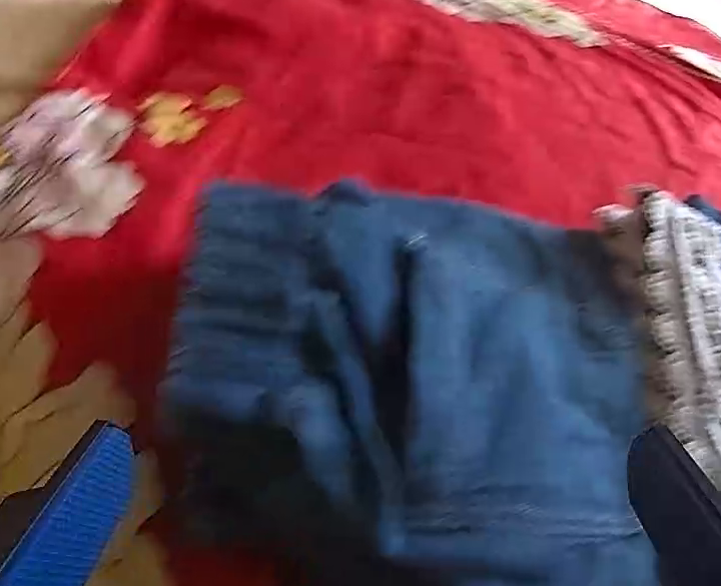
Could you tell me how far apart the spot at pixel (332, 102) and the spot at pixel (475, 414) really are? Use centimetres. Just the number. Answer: 20.9
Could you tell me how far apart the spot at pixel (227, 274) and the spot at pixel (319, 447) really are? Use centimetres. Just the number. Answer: 5.3
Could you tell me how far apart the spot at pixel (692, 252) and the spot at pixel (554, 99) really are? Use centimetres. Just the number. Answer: 17.3
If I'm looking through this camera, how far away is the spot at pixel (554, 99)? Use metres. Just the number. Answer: 0.388
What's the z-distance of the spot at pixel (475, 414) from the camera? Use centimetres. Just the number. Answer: 17.9
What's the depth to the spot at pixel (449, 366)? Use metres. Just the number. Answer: 0.185
